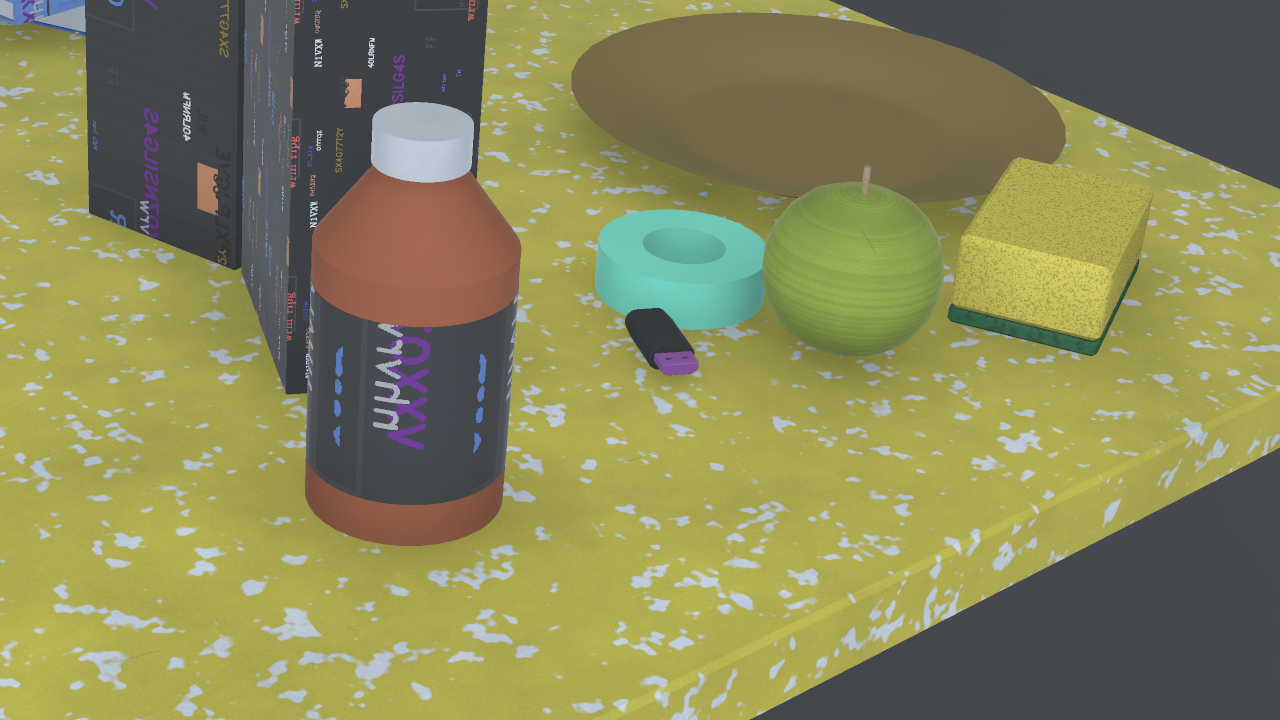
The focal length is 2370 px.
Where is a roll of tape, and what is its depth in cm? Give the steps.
Position in the image: (681, 267)
Endpoints: (597, 261), (761, 277)
Apparent span = sqrt((761 - 597)^2 + (277 - 261)^2) = 165 px
Real span ≈ 6.2 cm
Depth = focal length * real span / apparent span = 2370 * 6.2 / 165 = 89.1 cm
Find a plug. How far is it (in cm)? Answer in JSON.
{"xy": [661, 341], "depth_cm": 85.1}
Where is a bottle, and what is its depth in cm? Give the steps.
Position in the image: (411, 340)
Endpoints: (404, 545), (422, 102)
Apparent span = sqrt((422 - 404)^2 + (545 - 102)^2) = 443 px
Real span ≈ 13.7 cm
Depth = focal length * real span / apparent span = 2370 * 13.7 / 443 = 73.3 cm
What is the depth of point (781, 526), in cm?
76.6
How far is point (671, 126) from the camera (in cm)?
104.3
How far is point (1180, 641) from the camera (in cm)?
148.1
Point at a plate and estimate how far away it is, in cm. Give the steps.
Position in the image: (814, 105)
Endpoints: (571, 88), (1064, 127)
Apparent span = sqrt((1064 - 571)^2 + (127 - 88)^2) = 495 px
Real span ≈ 21.8 cm
Depth = focal length * real span / apparent span = 2370 * 21.8 / 495 = 104.4 cm
